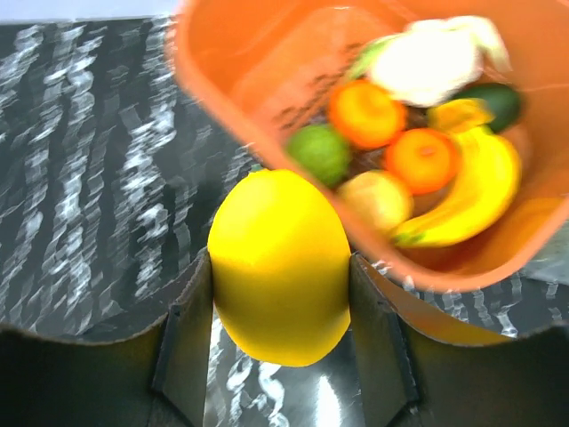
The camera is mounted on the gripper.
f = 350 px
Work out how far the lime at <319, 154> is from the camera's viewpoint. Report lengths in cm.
37.6 centimeters
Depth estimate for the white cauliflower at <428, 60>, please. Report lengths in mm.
344 millimeters
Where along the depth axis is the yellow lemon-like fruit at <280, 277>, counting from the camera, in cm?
12.5 centimeters
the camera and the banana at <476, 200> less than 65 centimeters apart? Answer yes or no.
Yes
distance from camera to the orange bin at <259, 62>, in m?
0.468 meters
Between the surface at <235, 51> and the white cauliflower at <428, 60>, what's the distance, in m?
0.226 meters
